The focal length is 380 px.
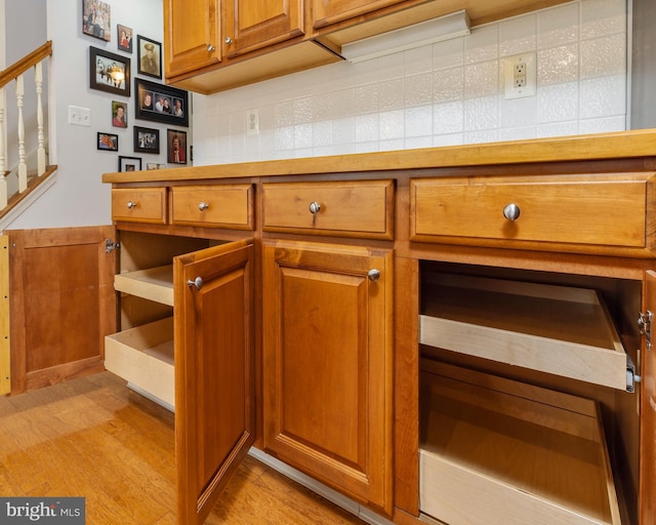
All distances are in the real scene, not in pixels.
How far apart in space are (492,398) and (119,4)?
3.30 metres

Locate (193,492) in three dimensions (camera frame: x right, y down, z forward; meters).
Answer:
(-0.31, 0.52, 0.87)

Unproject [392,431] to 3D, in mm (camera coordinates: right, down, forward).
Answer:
(154, 406, 920)

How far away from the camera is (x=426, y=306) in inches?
41.6

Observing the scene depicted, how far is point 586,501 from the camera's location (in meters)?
0.84

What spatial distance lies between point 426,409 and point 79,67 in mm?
2828

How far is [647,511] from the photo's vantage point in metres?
0.62

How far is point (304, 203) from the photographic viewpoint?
3.36 ft

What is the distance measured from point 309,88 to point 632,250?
141cm

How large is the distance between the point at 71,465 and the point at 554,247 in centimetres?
162

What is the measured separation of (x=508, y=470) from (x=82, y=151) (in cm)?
284

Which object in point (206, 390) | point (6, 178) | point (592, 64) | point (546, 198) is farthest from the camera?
point (6, 178)

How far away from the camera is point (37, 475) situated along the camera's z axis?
1271 mm

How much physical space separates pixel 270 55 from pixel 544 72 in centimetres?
100

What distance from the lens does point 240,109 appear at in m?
1.93

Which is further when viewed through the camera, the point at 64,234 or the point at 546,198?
the point at 64,234

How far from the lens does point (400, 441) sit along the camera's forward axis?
92cm

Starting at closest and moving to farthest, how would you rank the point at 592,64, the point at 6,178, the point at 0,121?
1. the point at 592,64
2. the point at 0,121
3. the point at 6,178

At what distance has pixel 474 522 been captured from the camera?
2.80 feet

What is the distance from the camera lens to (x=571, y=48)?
1.16 metres

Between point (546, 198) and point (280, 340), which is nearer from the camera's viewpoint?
point (546, 198)

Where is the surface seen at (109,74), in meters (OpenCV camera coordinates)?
(-1.48, -1.27, 2.59)
